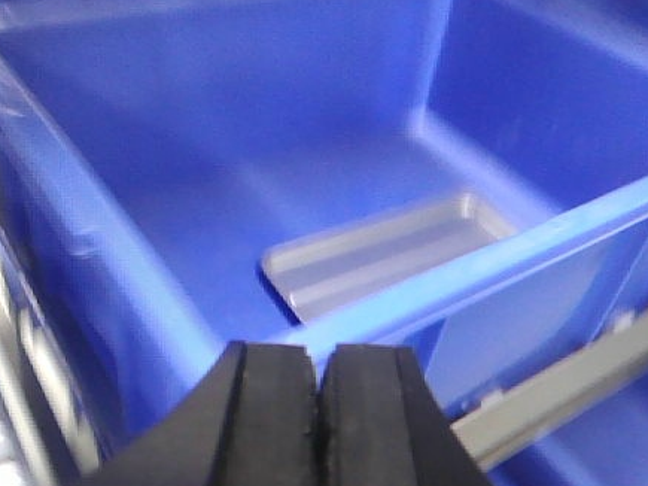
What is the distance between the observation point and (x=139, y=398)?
353mm

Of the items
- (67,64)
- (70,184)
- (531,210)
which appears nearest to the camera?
(70,184)

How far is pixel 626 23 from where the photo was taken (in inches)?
28.31

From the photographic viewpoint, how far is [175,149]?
24.17 inches

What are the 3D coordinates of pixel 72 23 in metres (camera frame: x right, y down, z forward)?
(-0.173, -0.152, 0.503)

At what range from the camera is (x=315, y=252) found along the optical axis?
58.9 centimetres

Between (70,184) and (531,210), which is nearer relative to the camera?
(70,184)

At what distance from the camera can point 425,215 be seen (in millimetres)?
656

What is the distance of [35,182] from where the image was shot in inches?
14.85

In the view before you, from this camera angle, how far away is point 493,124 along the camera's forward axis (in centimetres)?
71.3

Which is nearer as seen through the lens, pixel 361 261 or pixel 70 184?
pixel 70 184

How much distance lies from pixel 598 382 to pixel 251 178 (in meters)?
0.337

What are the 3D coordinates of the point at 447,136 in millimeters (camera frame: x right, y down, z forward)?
(126, -109, 755)

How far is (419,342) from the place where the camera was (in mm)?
370

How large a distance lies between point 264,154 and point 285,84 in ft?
0.230

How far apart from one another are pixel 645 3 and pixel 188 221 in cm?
47.2

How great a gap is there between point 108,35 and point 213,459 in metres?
0.492
